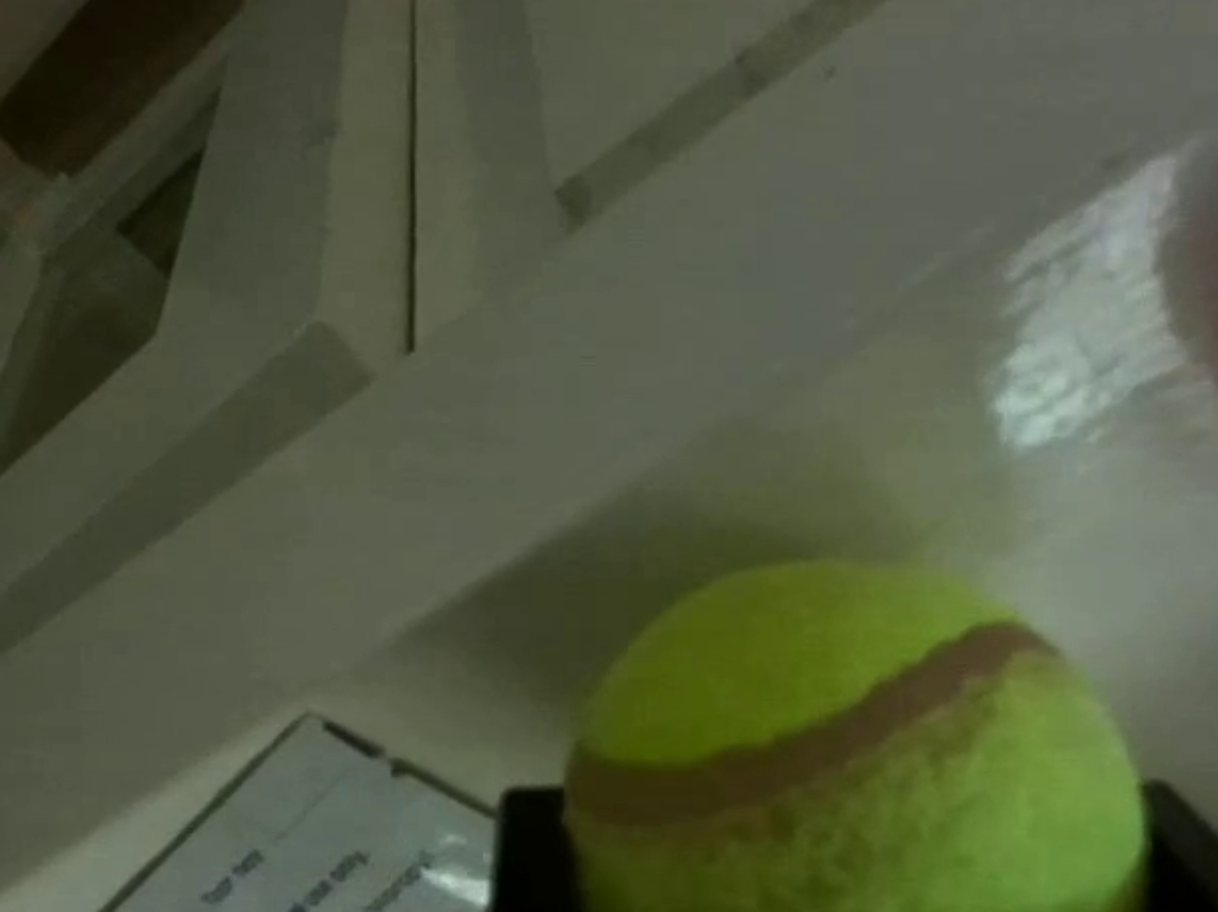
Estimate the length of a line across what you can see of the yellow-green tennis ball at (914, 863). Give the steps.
True size ≈ 5.4 cm
Edges: (578, 863), (1140, 863)
Size in pixels = 1140 − 578 = 562 px
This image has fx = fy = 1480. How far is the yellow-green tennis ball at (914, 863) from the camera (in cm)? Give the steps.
Distance from the camera = focal length × true size ÷ size in pixels = 1480 × 5.4 ÷ 562 = 14.2 cm
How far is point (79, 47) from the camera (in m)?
1.032
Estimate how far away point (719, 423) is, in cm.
16.1
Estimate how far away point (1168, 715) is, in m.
0.197
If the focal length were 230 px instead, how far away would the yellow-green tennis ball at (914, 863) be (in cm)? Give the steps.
Distance from the camera = focal length × true size ÷ size in pixels = 230 × 5.4 ÷ 562 = 2.2 cm
